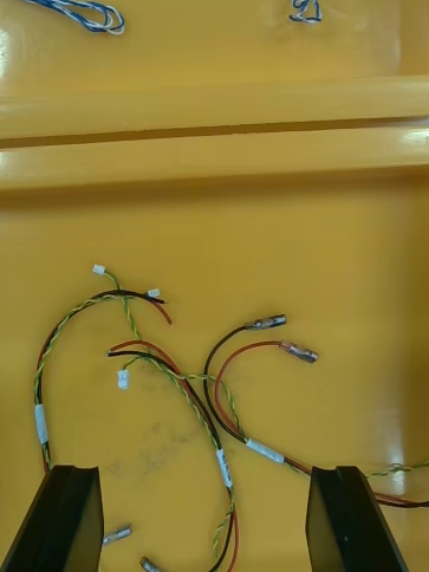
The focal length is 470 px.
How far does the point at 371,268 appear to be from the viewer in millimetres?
251

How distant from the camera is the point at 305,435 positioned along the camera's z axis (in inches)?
10.73

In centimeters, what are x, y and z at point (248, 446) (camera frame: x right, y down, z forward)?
(1.9, 9.1, 27.2)

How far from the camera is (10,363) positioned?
25.5cm

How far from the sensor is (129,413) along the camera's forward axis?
0.264 metres

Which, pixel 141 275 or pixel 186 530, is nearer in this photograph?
pixel 141 275

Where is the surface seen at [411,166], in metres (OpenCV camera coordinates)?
(0.076, -0.046, 0.177)

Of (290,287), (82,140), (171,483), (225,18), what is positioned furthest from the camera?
(171,483)

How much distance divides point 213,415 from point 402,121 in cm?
17.9

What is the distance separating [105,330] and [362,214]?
15.0 cm

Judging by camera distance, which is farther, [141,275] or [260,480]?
[260,480]

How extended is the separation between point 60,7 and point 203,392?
0.210 m

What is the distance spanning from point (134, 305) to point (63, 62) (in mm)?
128

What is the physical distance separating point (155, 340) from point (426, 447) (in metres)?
0.169

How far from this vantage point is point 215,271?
24.8cm

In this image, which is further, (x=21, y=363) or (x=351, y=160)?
(x=21, y=363)

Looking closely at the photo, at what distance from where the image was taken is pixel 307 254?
0.248 m

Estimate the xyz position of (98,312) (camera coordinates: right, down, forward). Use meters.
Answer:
(-0.062, 0.014, 0.250)

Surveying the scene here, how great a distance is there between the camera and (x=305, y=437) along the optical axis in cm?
27.3

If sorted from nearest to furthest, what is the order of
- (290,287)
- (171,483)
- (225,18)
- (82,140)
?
1. (82,140)
2. (225,18)
3. (290,287)
4. (171,483)

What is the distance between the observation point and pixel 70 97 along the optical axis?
0.167 meters

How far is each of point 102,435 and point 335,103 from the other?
0.210m

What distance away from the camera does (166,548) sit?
11.25 inches
